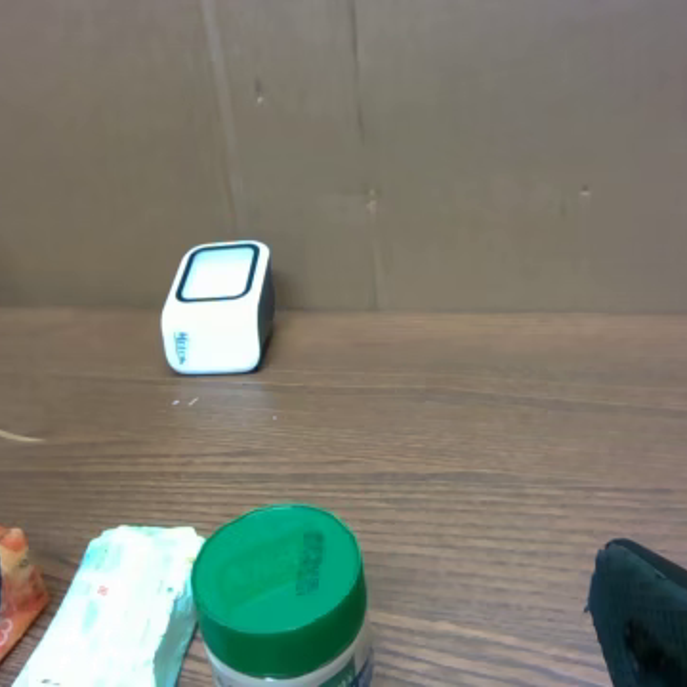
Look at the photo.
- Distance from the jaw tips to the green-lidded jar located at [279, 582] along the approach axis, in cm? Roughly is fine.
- The green-lidded jar located at [279, 582]: 10 cm.
